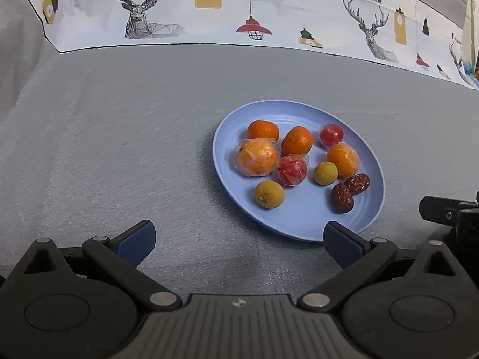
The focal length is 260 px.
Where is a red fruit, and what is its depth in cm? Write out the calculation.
Pixel: (292, 167)
Edges: (276, 170), (307, 170)
Apparent size = 307 - 276 = 31 px
Physical size: about 3.2 cm
Depth = focal length * physical size / apparent size = 260 * 3.2 / 31 = 26.8 cm
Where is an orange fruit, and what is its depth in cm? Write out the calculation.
Pixel: (298, 140)
Edges: (283, 140), (313, 140)
Apparent size = 313 - 283 = 30 px
Physical size: about 3.4 cm
Depth = focal length * physical size / apparent size = 260 * 3.4 / 30 = 29.5 cm
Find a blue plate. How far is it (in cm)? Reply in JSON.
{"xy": [304, 213], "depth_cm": 25.2}
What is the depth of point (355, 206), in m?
0.263
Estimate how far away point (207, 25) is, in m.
0.498
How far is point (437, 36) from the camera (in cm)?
71.2
